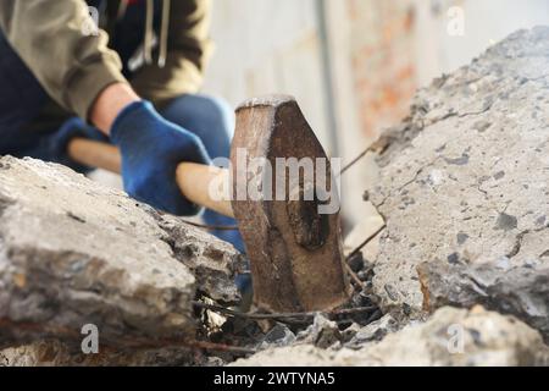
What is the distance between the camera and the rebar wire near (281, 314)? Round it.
Close to 88 cm.
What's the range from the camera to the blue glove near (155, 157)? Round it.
Its depth is about 110 cm.
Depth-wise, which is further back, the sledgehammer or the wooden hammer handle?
The wooden hammer handle is farther.
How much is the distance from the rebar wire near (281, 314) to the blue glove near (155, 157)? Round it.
The distance is about 30 cm.
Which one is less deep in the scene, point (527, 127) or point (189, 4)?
Point (527, 127) is closer.
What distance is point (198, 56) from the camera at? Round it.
154 cm or so.
